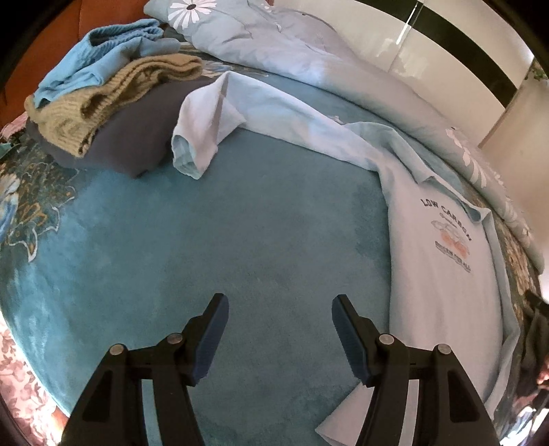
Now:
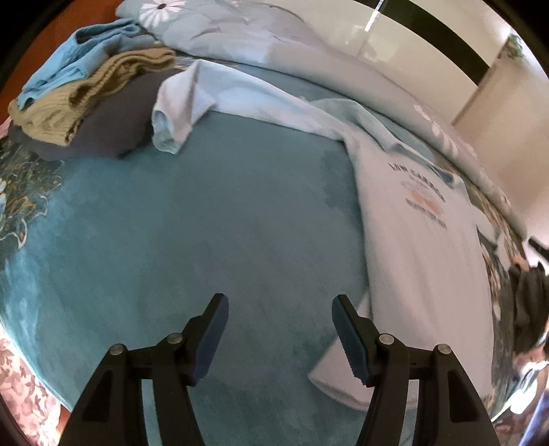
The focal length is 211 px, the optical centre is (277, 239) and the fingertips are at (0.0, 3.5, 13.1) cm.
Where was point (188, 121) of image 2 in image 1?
[214, 141]
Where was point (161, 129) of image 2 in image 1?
[181, 154]
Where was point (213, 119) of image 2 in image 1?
[242, 138]
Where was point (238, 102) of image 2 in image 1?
[269, 121]
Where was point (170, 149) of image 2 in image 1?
[191, 173]
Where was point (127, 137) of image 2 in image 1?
[145, 156]
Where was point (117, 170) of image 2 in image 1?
[133, 192]
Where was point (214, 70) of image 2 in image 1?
[245, 84]
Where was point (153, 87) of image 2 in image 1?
[175, 100]
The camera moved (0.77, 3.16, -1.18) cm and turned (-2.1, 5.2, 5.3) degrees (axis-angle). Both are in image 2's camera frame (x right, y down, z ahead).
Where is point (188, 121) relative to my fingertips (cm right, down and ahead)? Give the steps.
Same point in image 1: (214, 141)
Lens distortion: too large to triangulate
Depth ≈ 20.1 cm
Right of the camera ≈ -10.3 cm
Down from the camera ≈ -13.7 cm
From the fingertips = (right, down, depth) − fingertips = (-10.3, -13.7, 20.1) − (0.0, 3.5, 13.1) = (-10.3, -17.2, 7.0) cm
Between the fingers? no
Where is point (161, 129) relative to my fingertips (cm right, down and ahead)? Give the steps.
Same point in image 1: (181, 154)
Lens distortion: too large to triangulate
Depth ≈ 14.4 cm
Right of the camera ≈ -10.1 cm
Down from the camera ≈ -9.6 cm
From the fingertips = (right, down, depth) − fingertips = (-10.1, -9.6, 14.4) − (0.0, 3.5, 13.1) = (-10.1, -13.1, 1.3) cm
Between the fingers? no
